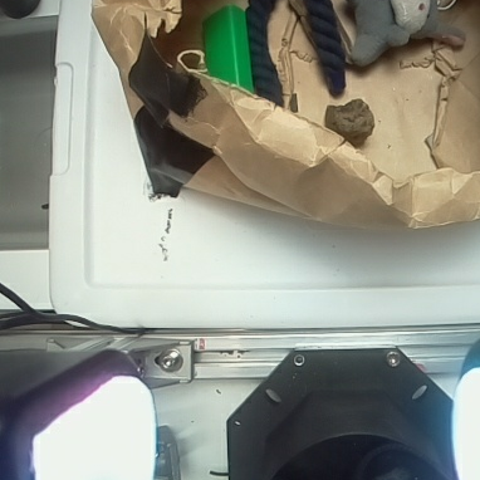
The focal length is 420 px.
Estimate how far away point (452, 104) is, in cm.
28.6
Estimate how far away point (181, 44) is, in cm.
29.4
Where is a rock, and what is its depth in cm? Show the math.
Position in the image: (349, 121)
Opposite edges: (333, 105), (372, 132)
Size in pixels = sqrt((372 - 333)^2 + (132 - 105)^2) = 47 px
True size: about 3.1 cm
Depth = focal length * true size / size in pixels = 420 * 3.1 / 47 = 27.7 cm
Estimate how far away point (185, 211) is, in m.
0.29
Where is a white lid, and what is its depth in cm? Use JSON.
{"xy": [337, 267], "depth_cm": 28.3}
